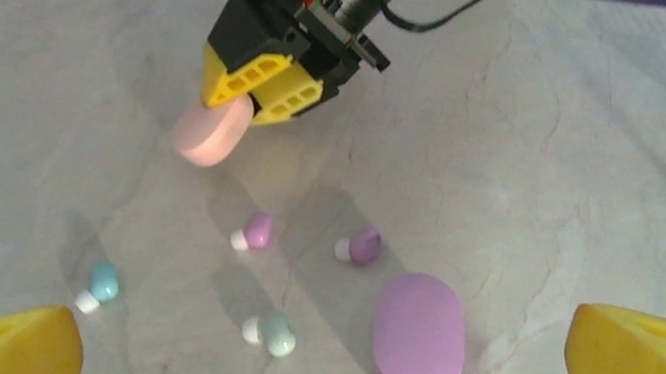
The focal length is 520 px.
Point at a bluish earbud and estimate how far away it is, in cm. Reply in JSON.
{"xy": [100, 284], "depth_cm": 26.7}
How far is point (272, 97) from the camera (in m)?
0.337
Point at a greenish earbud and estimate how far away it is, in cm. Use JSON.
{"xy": [275, 333], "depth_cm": 24.3}
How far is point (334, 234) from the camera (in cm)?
30.4
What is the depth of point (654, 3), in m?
0.576
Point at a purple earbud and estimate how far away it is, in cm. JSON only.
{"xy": [361, 244], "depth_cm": 28.1}
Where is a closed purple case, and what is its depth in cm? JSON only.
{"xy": [418, 340], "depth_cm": 22.7}
